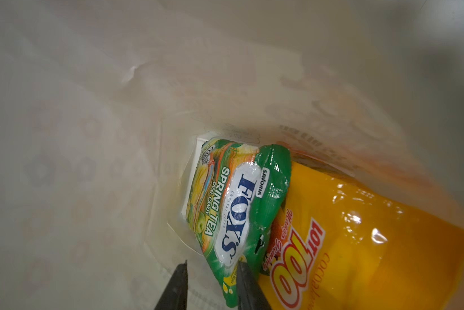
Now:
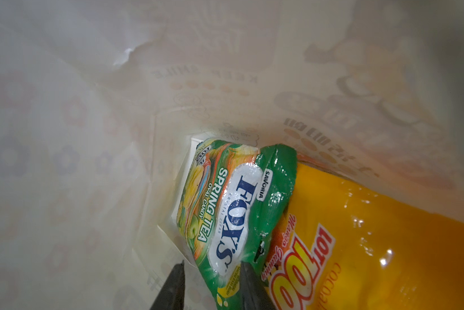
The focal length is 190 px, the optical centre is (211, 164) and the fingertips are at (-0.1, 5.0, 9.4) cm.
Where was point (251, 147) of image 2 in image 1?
[252, 146]
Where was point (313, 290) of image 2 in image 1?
[308, 277]
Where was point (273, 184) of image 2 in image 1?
[271, 182]
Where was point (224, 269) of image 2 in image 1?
[229, 260]
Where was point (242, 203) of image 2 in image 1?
[243, 199]
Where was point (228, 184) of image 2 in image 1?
[230, 182]
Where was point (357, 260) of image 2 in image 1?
[343, 250]
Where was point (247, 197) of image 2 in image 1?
[248, 194]
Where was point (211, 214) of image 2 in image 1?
[216, 210]
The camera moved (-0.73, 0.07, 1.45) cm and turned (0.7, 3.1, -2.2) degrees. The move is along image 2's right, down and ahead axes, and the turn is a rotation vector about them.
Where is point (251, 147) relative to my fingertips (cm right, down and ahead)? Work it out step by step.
In image 1: (252, 146)
Lens distortion: small
Without the rotation = (252, 146) rotated by (-0.7, -3.1, 2.2) degrees = (242, 150)
Parallax in x = 242 − 251 = -9 px, too small to triangulate
Depth by eye ≈ 18.1 cm
Right of the camera = (x − centre x) × depth ÷ focal length = (251 − 211) × 18.1 ÷ 190 = 3.8 cm
Down from the camera = (y − centre y) × depth ÷ focal length = (147 − 164) × 18.1 ÷ 190 = -1.6 cm
Offset = (right, down, depth) − fingertips = (3.8, -1.6, 18.1) − (-0.1, 5.0, 9.4) = (3.9, -6.6, 8.7) cm
Between the fingers? no
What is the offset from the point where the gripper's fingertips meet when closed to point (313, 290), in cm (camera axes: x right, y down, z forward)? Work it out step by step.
In image 1: (308, 277)
Lens distortion: small
Without the rotation = (308, 277) rotated by (-0.7, -3.1, 2.2) degrees = (292, 281)
Parallax in x = 292 − 313 = -21 px
Pixels from centre = 292 − 211 = 81 px
Depth = (focal length × move right − pixels from centre × move ahead) ÷ parallax = (190 × (-0.73) − 81 × 1.45) ÷ (-21) = (-138.7 − 117.45) ÷ (-21) = -256.15 ÷ (-21) = 12.2 cm
Right of the camera ≈ 6.6 cm
Down from the camera ≈ 7.5 cm
Offset = (right, down, depth) − fingertips = (6.6, 7.5, 12.2) − (-0.1, 5.0, 9.4) = (6.7, 2.5, 2.8) cm
Between the fingers? no
